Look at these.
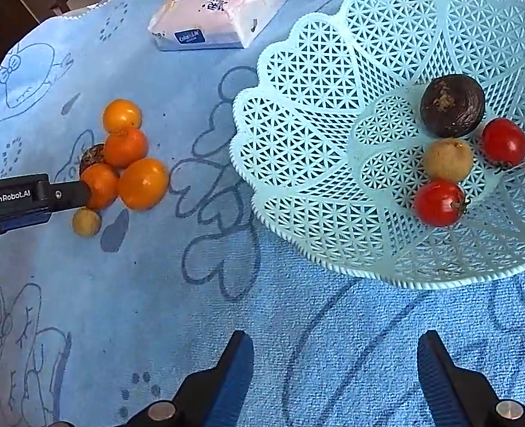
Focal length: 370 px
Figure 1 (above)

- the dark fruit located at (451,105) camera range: 18.8 centimeters.
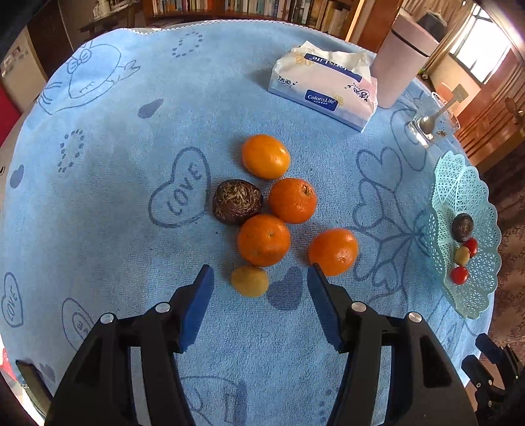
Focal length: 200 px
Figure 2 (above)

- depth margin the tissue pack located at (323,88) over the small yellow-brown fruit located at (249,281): 4.3 centimeters.
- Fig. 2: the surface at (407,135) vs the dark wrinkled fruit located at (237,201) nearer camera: The dark wrinkled fruit located at (237,201).
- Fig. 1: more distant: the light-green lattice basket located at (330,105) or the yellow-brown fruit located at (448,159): The light-green lattice basket.
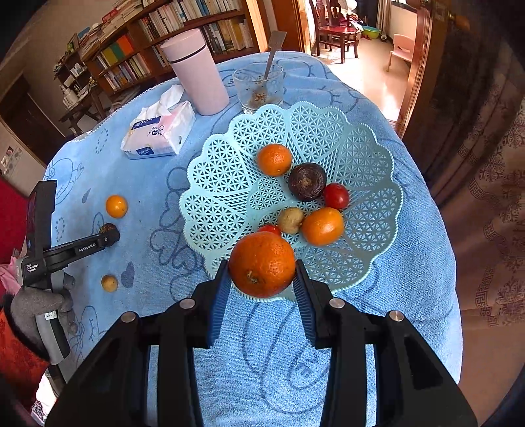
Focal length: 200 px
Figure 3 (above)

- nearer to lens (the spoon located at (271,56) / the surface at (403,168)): The surface at (403,168).
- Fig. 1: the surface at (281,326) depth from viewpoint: 20.2 centimeters.
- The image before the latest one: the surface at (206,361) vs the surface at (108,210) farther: The surface at (108,210).
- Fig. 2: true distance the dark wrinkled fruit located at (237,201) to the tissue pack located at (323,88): 15.8 centimeters.
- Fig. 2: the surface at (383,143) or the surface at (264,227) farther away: The surface at (383,143).
